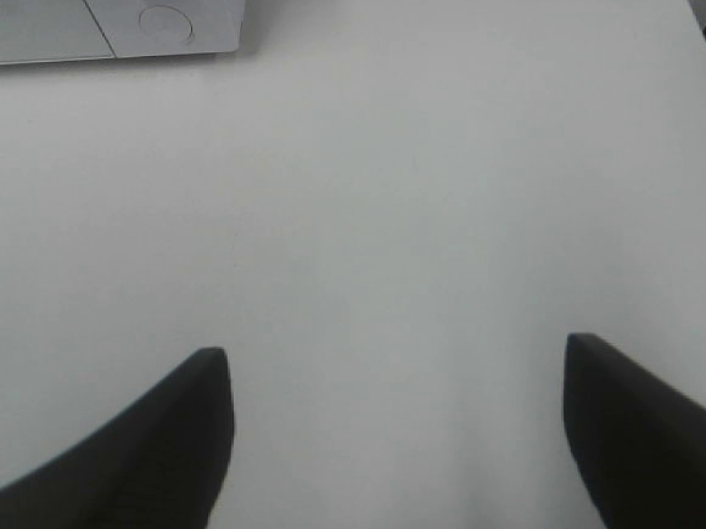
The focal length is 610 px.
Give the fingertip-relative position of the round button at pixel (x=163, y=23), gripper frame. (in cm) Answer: 15.5 centimeters to the left / 5.0 centimeters up / 36.6 centimeters forward
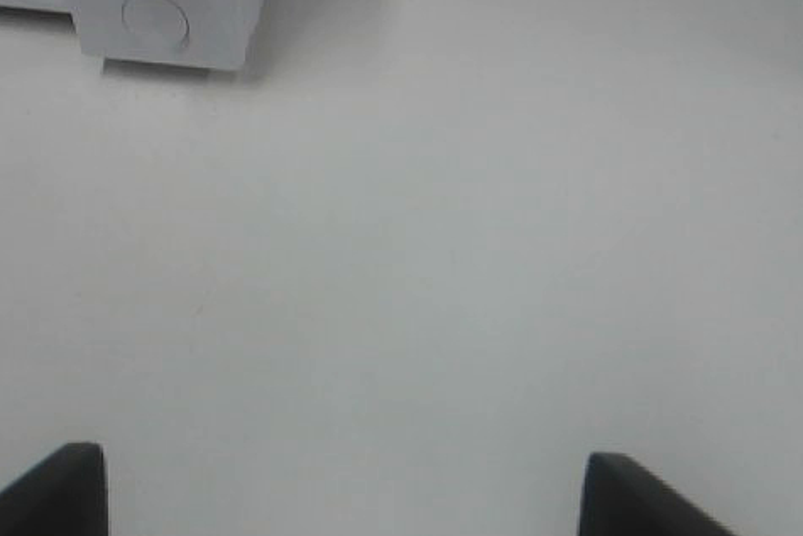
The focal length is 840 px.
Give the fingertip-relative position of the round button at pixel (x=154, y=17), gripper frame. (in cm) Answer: 8.8 centimeters to the left / 4.8 centimeters up / 32.8 centimeters forward
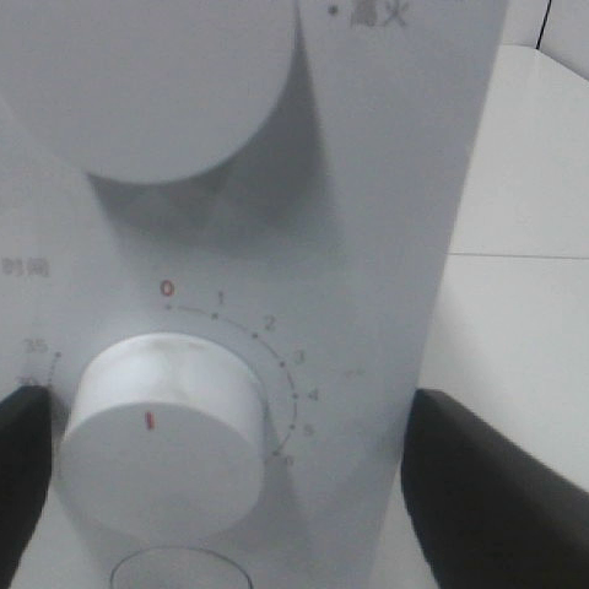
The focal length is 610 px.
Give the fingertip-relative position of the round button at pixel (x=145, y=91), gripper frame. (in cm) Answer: 1.1 centimeters to the left / 6.6 centimeters up / 2.5 centimeters back
